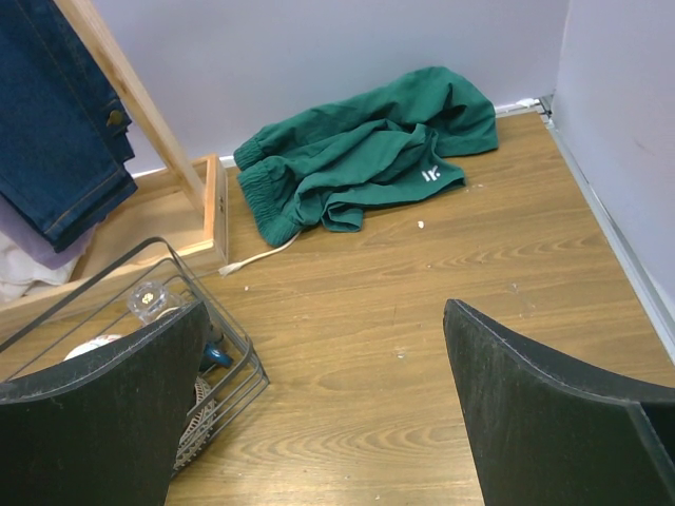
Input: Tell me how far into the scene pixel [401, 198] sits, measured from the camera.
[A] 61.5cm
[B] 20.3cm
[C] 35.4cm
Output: A
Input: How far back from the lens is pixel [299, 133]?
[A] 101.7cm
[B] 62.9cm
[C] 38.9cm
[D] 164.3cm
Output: B
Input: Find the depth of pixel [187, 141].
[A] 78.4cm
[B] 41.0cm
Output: A
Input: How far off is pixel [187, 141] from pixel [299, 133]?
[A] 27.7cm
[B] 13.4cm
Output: A
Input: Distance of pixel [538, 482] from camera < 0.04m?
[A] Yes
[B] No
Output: B
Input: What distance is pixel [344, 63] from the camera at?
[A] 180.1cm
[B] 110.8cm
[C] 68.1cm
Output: C
